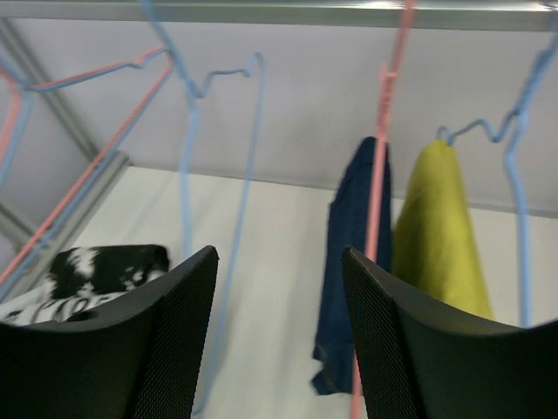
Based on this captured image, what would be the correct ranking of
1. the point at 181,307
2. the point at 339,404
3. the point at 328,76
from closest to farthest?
1. the point at 181,307
2. the point at 339,404
3. the point at 328,76

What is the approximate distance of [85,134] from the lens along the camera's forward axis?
0.807 meters

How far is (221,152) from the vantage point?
2.459 feet

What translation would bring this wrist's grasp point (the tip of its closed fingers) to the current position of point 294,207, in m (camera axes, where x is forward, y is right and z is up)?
(0.565, 0.025, 0.026)

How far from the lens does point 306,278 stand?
60.9 cm

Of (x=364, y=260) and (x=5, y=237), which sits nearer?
(x=364, y=260)

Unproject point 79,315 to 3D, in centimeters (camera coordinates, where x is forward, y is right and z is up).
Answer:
(7.5, -4.5, -2.3)

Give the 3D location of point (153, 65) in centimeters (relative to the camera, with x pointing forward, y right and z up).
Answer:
(61.7, -23.5, 26.7)

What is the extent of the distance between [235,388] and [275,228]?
0.974ft

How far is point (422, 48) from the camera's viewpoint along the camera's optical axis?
1.586 ft

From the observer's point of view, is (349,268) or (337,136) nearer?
(349,268)

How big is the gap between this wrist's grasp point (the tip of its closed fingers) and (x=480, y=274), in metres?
0.197

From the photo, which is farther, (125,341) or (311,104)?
(311,104)

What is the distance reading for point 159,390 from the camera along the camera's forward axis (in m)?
0.080

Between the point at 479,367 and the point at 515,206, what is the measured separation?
2.416 ft

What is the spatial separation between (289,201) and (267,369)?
33.7cm

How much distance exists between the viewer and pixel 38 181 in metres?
0.734

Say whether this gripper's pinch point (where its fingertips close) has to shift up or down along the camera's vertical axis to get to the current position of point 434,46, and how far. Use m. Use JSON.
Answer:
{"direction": "up", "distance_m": 0.250}

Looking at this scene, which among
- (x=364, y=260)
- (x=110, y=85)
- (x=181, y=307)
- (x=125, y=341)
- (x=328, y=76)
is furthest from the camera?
(x=110, y=85)

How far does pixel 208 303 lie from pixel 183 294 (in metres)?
0.034

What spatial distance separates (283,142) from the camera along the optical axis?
68.5cm

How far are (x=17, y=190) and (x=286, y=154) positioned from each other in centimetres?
55.6

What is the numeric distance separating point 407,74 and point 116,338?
1.831ft

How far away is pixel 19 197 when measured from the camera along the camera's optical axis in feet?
2.283

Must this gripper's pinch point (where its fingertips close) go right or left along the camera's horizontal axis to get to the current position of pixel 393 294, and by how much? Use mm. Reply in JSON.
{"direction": "right", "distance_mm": 31}

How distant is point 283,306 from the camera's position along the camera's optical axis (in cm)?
58.0

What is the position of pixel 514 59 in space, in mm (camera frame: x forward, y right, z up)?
(467, 322, 211)
